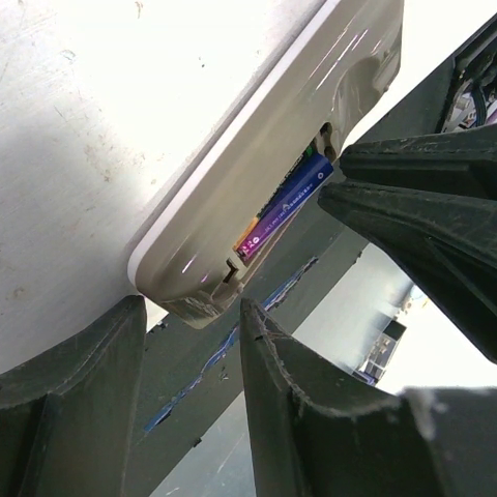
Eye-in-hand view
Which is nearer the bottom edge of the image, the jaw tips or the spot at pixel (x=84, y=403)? the spot at pixel (x=84, y=403)
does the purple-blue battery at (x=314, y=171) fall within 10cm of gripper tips yes
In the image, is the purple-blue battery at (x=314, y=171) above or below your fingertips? above
